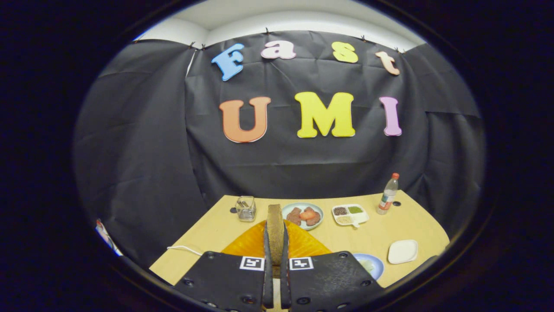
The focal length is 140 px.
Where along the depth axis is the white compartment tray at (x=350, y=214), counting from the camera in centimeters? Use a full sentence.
The camera sees the white compartment tray at (x=350, y=214) at a depth of 52.0 cm.

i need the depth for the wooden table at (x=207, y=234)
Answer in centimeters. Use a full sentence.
The range from the camera to the wooden table at (x=207, y=234) is 41.2 cm.

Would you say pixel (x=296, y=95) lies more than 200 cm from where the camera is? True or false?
False

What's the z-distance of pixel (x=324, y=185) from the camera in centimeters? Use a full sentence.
Pixel (x=324, y=185) appears at a camera distance of 82.4 cm.

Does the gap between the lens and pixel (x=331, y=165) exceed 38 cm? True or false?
True

